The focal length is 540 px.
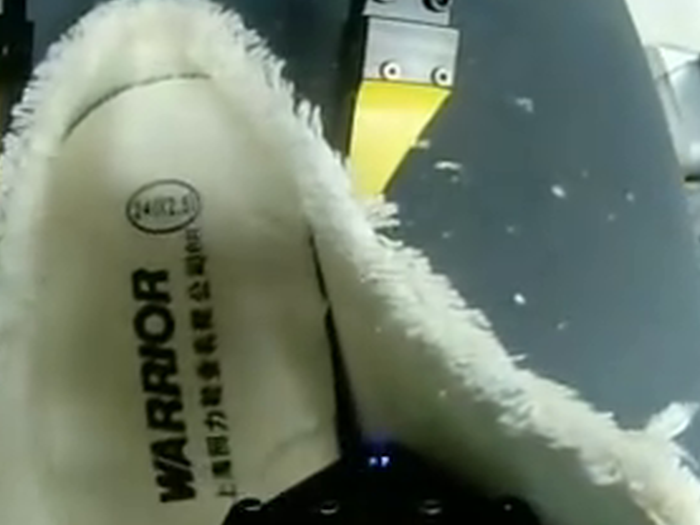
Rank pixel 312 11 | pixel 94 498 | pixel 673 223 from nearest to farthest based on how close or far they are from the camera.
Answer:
pixel 94 498 < pixel 312 11 < pixel 673 223

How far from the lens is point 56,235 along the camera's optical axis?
10.5 cm

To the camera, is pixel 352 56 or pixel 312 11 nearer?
pixel 352 56

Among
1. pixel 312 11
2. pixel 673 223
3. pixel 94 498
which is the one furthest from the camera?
pixel 673 223

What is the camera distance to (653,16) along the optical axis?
4.124 ft

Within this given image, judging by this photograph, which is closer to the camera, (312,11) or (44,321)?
(44,321)

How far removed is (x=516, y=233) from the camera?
0.160m

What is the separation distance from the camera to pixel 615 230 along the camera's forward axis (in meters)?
0.170

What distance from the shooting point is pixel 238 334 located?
11.6 cm

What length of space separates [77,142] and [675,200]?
0.668 feet

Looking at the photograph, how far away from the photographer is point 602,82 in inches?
7.17

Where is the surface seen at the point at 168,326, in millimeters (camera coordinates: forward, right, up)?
(113, -40, -14)

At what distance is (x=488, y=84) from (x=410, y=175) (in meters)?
0.046

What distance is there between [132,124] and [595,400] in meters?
0.156

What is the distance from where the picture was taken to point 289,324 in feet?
0.390

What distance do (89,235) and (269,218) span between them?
0.041 m

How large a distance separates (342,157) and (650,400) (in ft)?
0.448

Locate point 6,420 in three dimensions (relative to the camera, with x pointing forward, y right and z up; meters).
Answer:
(0.089, -0.070, -0.032)

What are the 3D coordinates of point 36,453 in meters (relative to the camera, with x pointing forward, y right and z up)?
(0.095, -0.068, -0.040)

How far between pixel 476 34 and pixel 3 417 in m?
0.179

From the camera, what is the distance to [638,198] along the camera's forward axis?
176 millimetres

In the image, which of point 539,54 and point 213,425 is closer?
point 213,425

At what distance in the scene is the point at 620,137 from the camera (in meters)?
0.179
